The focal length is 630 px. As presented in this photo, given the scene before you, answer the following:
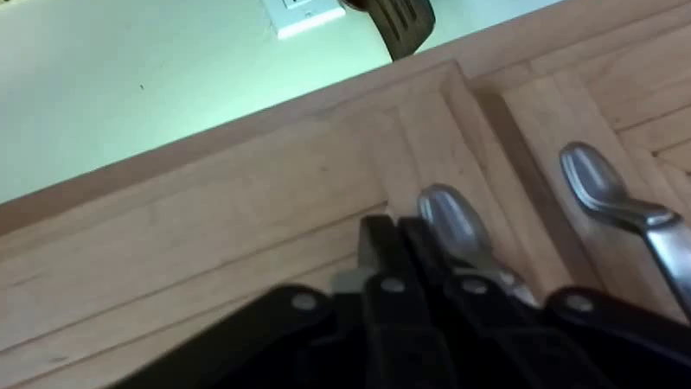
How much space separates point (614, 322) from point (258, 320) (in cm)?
6.4

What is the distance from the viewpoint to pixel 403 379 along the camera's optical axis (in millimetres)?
92

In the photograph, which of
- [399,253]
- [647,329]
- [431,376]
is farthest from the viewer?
[399,253]

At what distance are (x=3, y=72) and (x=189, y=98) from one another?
0.185 meters

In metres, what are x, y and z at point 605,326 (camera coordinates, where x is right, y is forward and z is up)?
(0.046, 0.117, -0.024)

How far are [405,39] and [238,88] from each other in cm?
16.5

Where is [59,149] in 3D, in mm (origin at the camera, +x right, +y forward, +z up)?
(-267, 570, 42)

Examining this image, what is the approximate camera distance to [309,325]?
0.114 meters

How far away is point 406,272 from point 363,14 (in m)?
0.559

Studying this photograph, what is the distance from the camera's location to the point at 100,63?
1.998ft

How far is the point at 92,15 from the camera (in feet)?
2.064

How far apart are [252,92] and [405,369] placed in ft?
1.773

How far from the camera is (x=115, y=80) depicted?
1.979 feet

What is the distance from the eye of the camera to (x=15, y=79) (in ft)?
1.946

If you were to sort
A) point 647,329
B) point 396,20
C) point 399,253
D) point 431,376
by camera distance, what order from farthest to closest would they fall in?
point 396,20 > point 399,253 > point 647,329 > point 431,376

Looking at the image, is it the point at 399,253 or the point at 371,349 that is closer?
the point at 371,349

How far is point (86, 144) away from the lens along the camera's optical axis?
1.887 ft

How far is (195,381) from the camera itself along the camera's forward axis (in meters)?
0.095

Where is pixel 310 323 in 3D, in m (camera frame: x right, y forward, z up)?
(-0.007, 0.114, -0.023)

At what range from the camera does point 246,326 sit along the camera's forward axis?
4.34 inches

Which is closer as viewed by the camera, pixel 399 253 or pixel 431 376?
pixel 431 376

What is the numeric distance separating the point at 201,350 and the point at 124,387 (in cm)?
1.4

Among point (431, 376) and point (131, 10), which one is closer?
point (431, 376)
